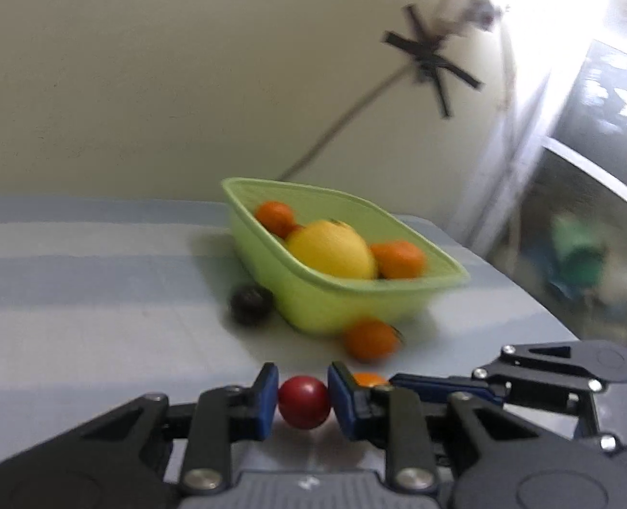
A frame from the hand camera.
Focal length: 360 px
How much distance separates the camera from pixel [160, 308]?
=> 212 millimetres
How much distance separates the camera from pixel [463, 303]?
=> 378 millimetres
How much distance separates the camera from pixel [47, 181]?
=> 284 millimetres
